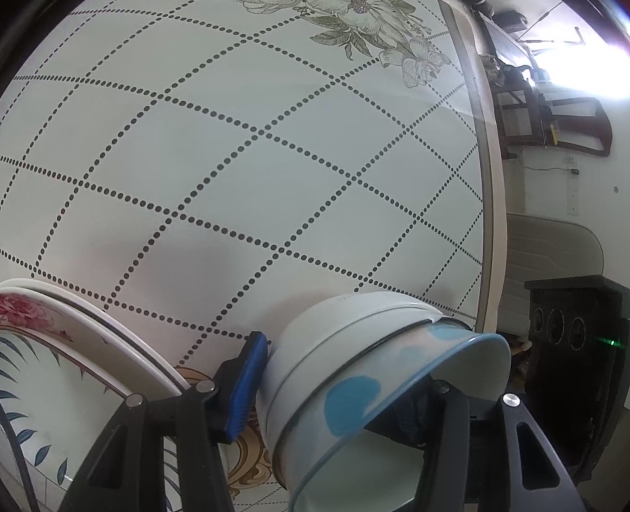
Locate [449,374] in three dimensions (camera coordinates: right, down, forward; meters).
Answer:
(0.077, 0.067, 0.119)

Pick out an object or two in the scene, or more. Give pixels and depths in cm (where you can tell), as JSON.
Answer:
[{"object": "table", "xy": [237, 155], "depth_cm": 12.2}, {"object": "blue-rimmed innermost bowl", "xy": [396, 375]}]

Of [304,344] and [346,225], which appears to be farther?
[346,225]

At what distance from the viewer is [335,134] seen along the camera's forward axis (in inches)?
5.52

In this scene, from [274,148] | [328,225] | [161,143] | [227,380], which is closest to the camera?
[227,380]

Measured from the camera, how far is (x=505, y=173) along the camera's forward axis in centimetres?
139.6

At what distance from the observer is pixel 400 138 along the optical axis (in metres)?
0.159

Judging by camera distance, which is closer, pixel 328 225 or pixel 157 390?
pixel 157 390

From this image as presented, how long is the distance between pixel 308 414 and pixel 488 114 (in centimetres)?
31.1

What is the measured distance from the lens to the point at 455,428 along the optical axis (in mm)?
52

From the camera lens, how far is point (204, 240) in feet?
0.405

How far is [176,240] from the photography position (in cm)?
11.7

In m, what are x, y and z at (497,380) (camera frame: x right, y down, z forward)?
(0.093, 0.062, 0.093)

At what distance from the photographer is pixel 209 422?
2.45 inches

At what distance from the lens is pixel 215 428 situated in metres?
0.061

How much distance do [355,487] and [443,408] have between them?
0.284 ft

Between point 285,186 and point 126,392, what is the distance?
5.19 inches

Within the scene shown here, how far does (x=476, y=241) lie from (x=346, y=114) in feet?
0.580
